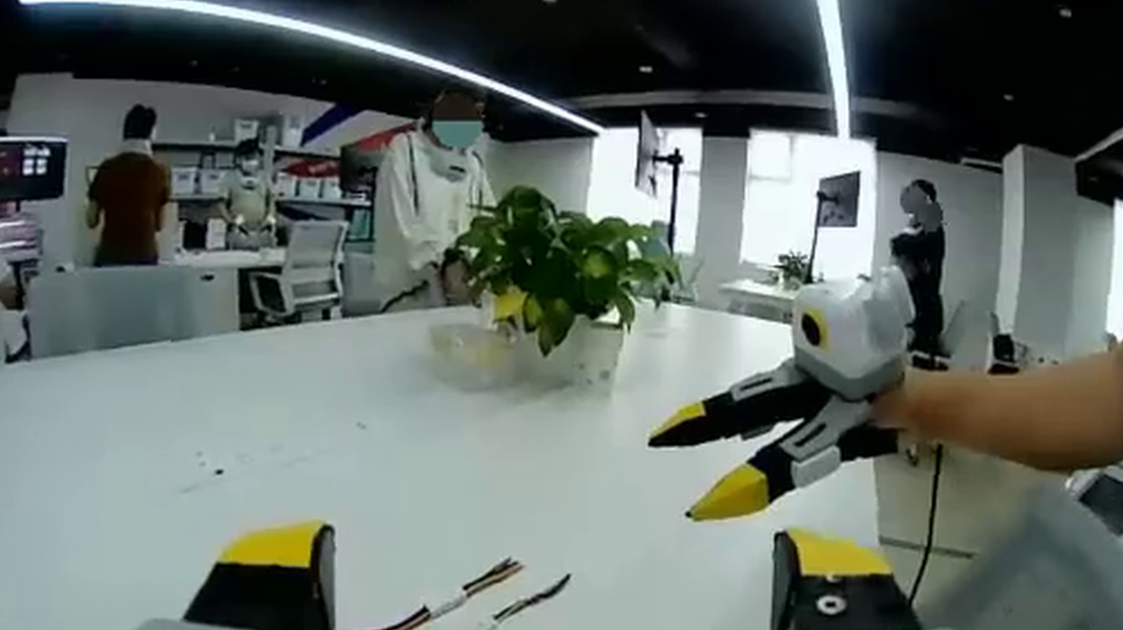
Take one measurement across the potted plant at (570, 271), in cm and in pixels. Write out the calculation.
Real size: about 31.8 cm
Edges: (487, 209), (633, 319)
Size in pixels = sqrt((633 - 487)^2 + (319 - 209)^2) = 183 px
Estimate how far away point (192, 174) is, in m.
4.090
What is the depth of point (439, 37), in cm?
392.9
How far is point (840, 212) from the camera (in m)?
2.557
